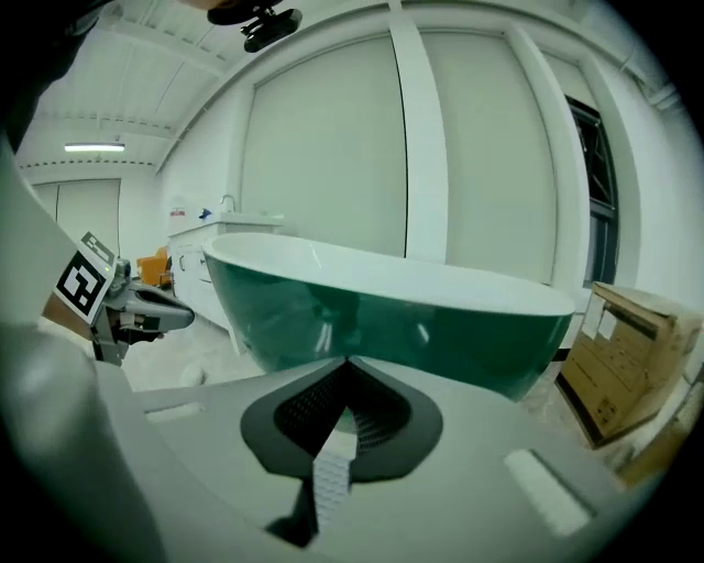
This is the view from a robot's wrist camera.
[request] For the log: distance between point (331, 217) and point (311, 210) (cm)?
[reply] 15.4 cm
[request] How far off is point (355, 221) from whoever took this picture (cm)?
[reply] 95.5 cm
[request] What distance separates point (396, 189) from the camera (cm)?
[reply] 83.1 cm
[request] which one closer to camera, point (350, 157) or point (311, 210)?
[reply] point (350, 157)
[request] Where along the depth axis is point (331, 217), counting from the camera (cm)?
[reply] 99.7 cm
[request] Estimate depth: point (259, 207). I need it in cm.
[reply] 116.6 cm
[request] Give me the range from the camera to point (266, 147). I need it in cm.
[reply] 103.1 cm
